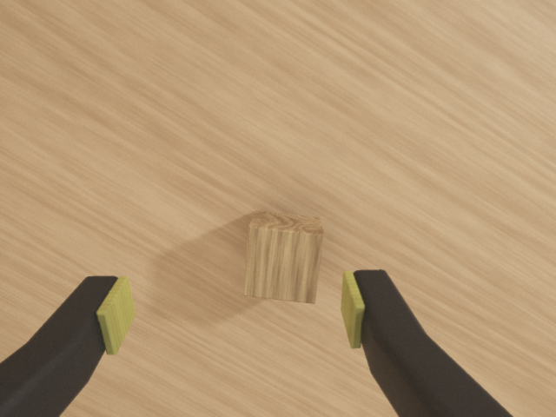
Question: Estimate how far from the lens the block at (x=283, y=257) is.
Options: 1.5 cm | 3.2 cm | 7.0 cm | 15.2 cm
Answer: 15.2 cm

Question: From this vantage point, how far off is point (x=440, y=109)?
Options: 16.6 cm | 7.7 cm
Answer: 16.6 cm

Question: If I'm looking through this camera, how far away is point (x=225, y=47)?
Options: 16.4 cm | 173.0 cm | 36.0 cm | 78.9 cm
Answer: 16.4 cm

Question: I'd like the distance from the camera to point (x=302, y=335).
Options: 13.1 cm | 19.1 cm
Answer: 19.1 cm

